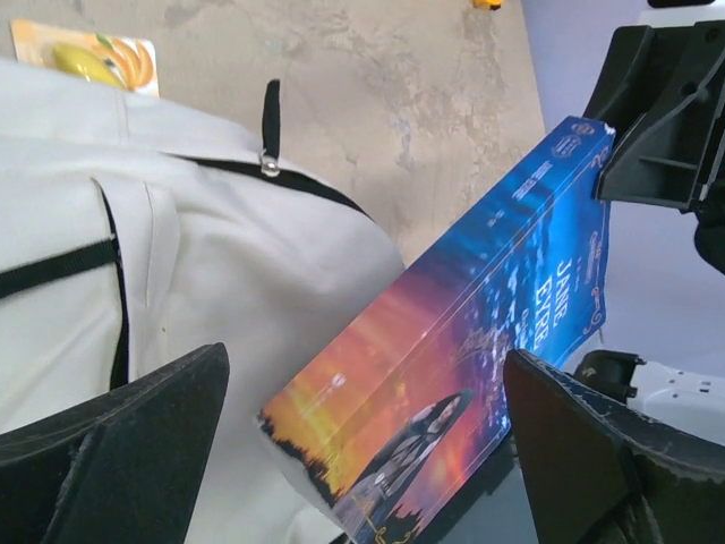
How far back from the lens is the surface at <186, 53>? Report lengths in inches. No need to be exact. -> 14
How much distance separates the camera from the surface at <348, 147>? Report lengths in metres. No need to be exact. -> 0.46
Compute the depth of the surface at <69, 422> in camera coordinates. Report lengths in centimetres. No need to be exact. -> 9
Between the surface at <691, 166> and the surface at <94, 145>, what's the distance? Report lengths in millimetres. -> 314
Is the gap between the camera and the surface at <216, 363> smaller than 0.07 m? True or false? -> false
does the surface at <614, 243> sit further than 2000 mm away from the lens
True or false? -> false
